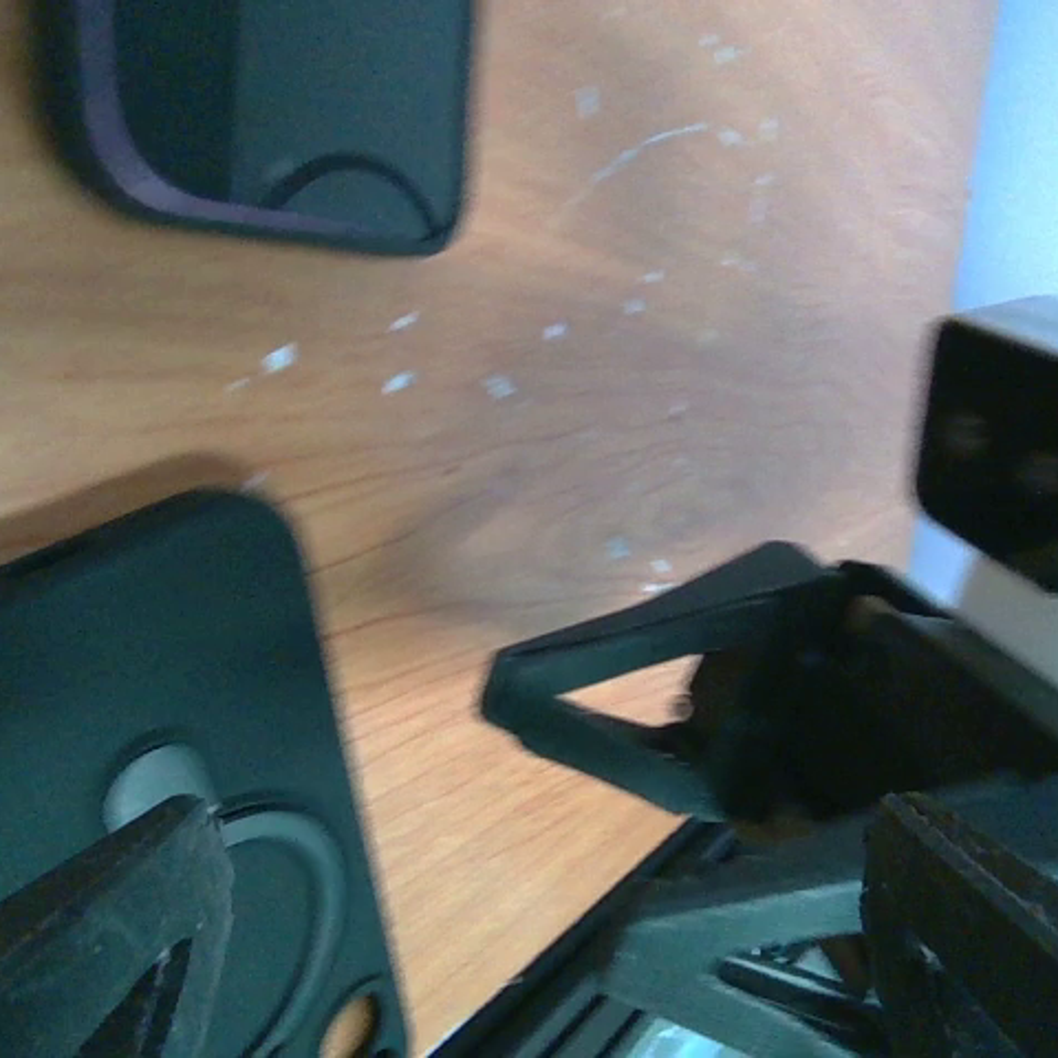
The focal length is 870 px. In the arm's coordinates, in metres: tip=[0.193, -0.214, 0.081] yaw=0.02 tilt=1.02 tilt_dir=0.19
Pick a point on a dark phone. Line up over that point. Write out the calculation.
Dark phone: pixel (278, 120)
Spot straight below the gripper: (187, 705)
Gap right in the image ≈ 0.025 m
Gap up in the image ≈ 0.083 m
Image right, in the arm's axes = (cos(yaw), sin(yaw)) = (cos(0.02), sin(0.02)) = (1.000, 0.020)
Image up, in the arm's axes = (-sin(yaw), cos(yaw)) = (-0.020, 1.000)
Move = gap right × image right + gap up × image up = 0.025 × (1.000, 0.020) + 0.083 × (-0.020, 1.000) = (0.023, 0.084) m
New position = tip + move = (0.193, -0.214) + (0.023, 0.084) = (0.216, -0.130) m
Length of the move = √(0.023² + 0.084²) = 0.087 m
Already lined up (within 0.02 m)? 0.087 ≥ 0.02, so no
